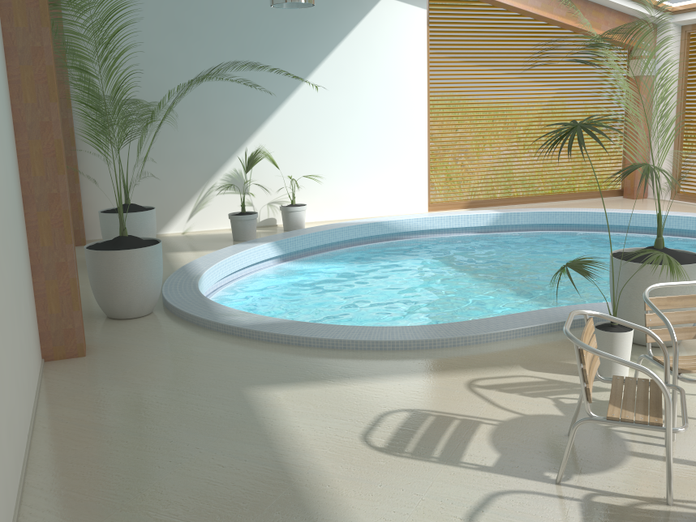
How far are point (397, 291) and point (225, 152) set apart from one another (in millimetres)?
4076

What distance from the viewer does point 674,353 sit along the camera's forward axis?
3731mm

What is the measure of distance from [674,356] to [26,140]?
171 inches

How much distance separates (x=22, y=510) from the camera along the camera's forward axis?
3.33m

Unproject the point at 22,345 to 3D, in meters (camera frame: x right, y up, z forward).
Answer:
(-1.90, -0.49, 4.21)

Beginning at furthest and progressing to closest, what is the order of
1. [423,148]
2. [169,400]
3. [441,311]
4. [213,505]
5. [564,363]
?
[423,148] > [441,311] > [564,363] > [169,400] > [213,505]

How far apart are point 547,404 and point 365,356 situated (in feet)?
4.71

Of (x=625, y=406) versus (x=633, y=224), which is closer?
(x=625, y=406)

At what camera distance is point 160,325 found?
615cm

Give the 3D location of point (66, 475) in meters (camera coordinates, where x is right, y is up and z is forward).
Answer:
(-1.42, -1.08, 3.64)

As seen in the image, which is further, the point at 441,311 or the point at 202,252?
the point at 202,252

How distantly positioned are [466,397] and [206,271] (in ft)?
13.6

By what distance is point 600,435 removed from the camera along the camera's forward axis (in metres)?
3.89

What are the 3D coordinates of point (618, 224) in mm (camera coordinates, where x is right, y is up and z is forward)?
(4212, 575, 11147)

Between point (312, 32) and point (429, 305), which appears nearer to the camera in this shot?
point (429, 305)

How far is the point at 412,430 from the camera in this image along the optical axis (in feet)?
13.2

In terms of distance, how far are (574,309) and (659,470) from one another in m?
2.58

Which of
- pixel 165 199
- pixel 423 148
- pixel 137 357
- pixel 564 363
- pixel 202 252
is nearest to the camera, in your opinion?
pixel 564 363

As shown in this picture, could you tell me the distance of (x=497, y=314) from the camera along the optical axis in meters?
7.09

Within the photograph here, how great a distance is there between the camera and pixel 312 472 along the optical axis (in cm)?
359

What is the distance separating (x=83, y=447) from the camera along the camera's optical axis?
395 cm

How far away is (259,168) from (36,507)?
8031mm

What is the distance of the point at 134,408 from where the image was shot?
4.45 m
